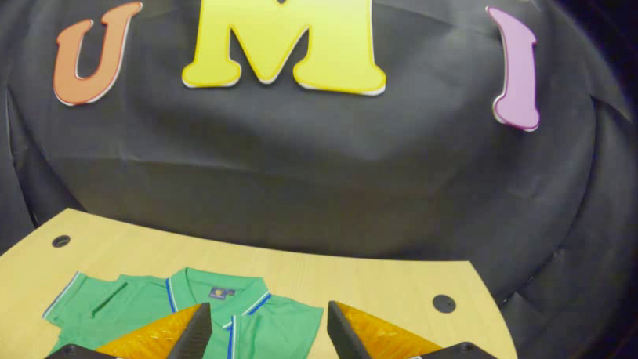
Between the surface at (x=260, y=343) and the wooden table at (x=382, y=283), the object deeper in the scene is the wooden table at (x=382, y=283).
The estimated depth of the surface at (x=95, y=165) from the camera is 0.413 m.
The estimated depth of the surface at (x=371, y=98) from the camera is 0.391 m.
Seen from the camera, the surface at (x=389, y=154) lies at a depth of 0.422 m.
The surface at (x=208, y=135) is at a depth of 0.413 m.
